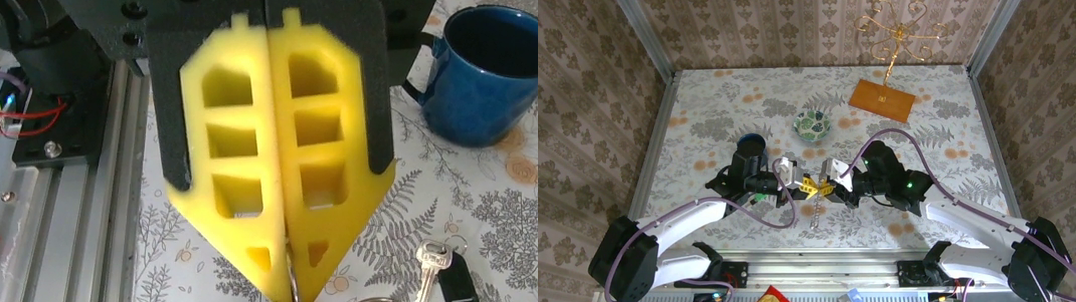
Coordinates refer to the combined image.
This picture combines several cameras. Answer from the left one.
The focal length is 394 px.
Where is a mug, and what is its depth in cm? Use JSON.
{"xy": [496, 63], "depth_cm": 34.3}
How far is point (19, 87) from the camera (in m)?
0.39
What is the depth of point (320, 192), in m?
0.09
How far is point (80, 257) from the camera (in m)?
0.29
